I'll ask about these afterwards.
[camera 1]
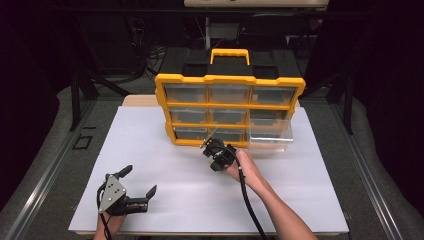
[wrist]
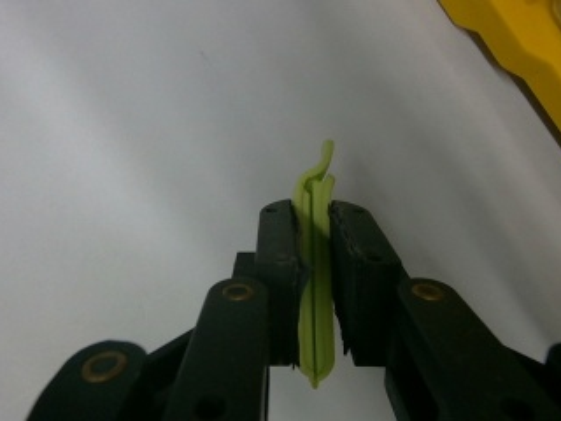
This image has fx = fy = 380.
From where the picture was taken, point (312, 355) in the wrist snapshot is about 8.6 centimeters away.
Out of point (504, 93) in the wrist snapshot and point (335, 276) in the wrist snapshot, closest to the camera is point (335, 276) in the wrist snapshot.
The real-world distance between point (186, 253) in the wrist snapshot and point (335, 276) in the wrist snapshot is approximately 8.2 centimeters.
